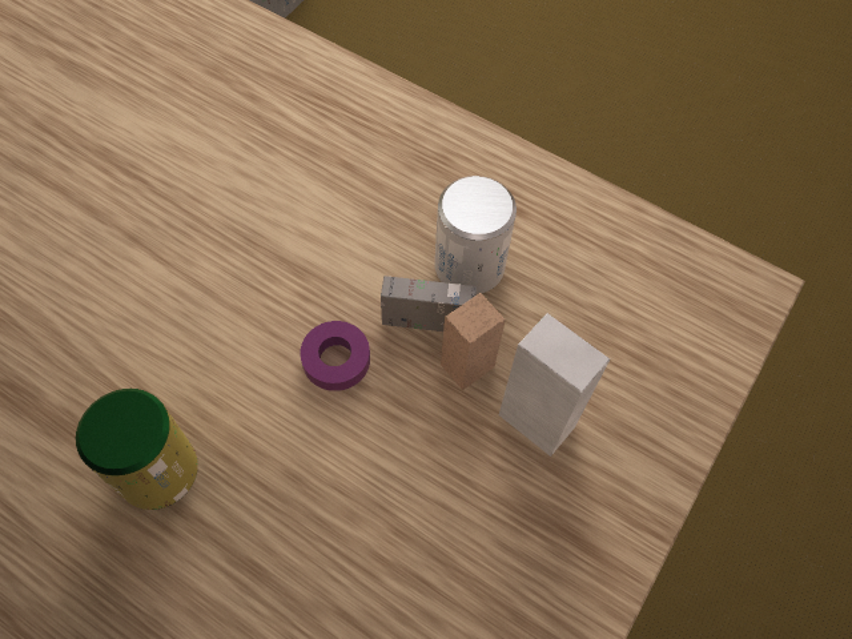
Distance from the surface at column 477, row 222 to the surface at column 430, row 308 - 0.094 m
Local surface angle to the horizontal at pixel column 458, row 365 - 90°
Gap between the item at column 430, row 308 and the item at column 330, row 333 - 0.025 m
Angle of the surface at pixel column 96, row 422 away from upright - 90°
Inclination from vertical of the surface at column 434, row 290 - 90°
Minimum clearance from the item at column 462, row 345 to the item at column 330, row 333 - 0.070 m
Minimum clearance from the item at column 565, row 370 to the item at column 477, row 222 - 0.110 m
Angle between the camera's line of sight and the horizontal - 62°
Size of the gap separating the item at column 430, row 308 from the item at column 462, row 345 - 0.008 m
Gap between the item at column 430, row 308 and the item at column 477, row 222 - 0.021 m
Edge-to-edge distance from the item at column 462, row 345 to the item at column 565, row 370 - 0.035 m
